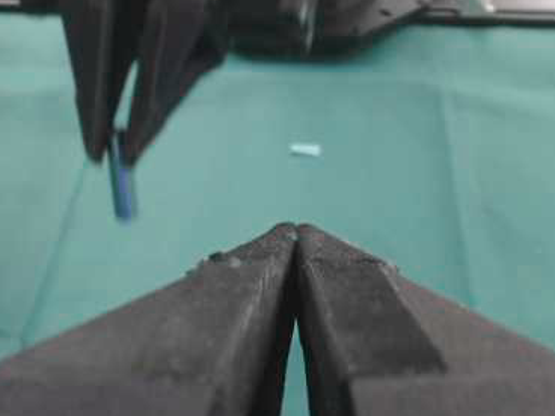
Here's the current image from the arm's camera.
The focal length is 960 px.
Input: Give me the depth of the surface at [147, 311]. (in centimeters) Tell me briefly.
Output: The distance between the lens and the surface at [147, 311] is 8.1 cm.
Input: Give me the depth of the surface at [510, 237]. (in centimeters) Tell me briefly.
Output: The distance between the lens and the surface at [510, 237] is 56.3 cm.
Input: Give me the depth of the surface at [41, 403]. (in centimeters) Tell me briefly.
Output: The distance between the lens and the surface at [41, 403] is 6.0 cm.
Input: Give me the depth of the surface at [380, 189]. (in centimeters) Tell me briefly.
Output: The distance between the lens and the surface at [380, 189] is 59.7 cm.
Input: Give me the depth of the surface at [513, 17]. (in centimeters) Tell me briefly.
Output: The distance between the lens and the surface at [513, 17] is 77.2 cm.
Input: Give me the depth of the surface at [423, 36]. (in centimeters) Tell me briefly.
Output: The distance between the lens and the surface at [423, 36] is 74.5 cm.
